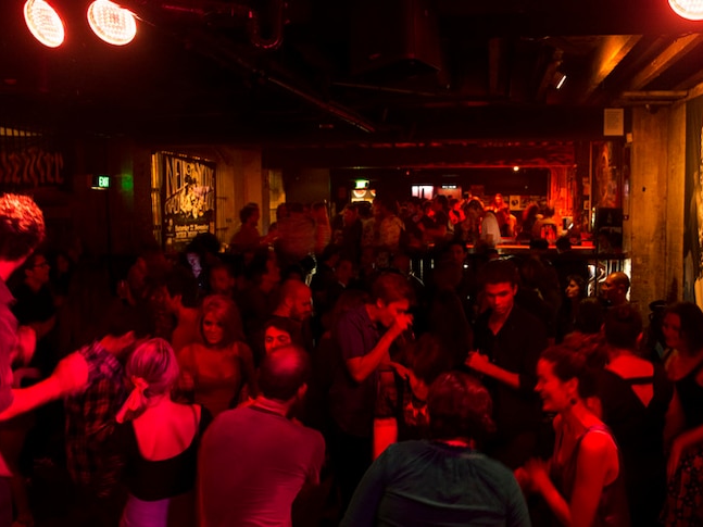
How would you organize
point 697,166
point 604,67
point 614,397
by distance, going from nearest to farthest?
point 614,397 → point 604,67 → point 697,166

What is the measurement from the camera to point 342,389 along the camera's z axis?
3.92 meters

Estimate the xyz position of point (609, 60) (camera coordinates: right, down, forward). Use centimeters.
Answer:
(237, -187, 640)

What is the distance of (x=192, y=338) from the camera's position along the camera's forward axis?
175 inches

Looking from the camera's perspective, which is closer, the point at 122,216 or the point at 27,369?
the point at 27,369

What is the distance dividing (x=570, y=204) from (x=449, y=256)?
13.8 metres

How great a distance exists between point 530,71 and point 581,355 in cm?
669

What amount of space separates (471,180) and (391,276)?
20.7m

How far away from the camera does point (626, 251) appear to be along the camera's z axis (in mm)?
9602

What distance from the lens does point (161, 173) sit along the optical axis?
1409 cm

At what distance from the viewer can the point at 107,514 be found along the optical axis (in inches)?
192

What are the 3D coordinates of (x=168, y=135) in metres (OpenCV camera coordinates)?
(-2.93, -2.06, 11.47)

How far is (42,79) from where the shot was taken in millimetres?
4465

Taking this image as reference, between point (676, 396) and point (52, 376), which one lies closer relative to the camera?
point (52, 376)

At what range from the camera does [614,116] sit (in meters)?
9.51

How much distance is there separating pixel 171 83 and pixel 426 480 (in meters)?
7.66

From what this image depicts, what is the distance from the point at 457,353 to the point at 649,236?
5.87 metres

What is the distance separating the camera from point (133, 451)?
9.09ft

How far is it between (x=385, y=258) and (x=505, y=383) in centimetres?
575

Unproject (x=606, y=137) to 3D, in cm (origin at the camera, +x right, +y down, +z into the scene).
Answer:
(356, -176, 970)

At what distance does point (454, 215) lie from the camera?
16788 millimetres

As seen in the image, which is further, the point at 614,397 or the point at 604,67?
the point at 604,67

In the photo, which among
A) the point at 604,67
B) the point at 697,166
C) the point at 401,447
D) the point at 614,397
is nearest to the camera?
the point at 401,447
